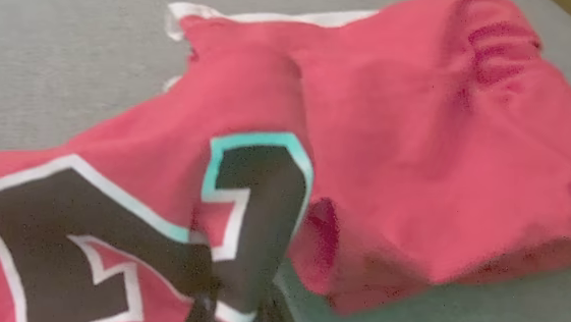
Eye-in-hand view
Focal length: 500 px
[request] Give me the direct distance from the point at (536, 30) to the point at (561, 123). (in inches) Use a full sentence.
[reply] Measured in 3D, the distance from the point at (536, 30) to the point at (561, 123) is 7.1 inches.
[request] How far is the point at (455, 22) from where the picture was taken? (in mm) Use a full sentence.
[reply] The distance from the camera to the point at (455, 22) is 235 millimetres.
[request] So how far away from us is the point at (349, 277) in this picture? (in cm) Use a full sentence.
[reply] The point at (349, 277) is at a depth of 14.4 centimetres.
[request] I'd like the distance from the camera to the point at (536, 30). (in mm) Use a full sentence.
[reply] The range from the camera to the point at (536, 30) is 359 millimetres.
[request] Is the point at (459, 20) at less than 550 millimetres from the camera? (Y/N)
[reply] Y.
